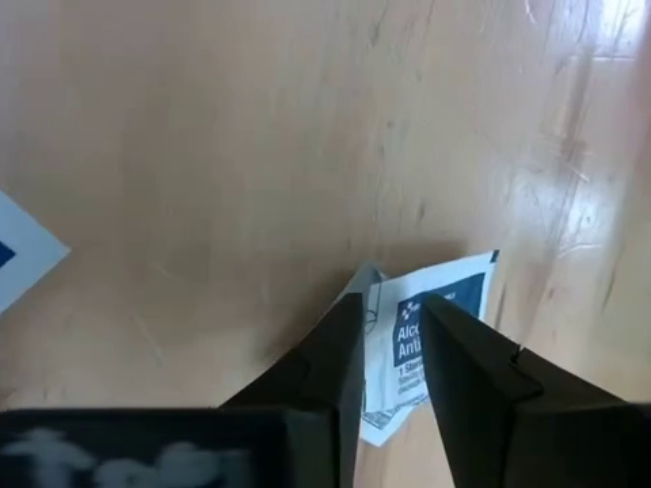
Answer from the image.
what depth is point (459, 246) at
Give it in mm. Depth: 129 mm.
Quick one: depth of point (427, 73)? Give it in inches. Estimated at 4.4 in.
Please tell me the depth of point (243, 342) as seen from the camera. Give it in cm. About 11.1 cm.
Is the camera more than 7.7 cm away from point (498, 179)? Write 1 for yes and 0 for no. 1
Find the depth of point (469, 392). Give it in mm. It's roughly 78 mm from the lens.
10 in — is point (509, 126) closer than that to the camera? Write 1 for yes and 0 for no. 1
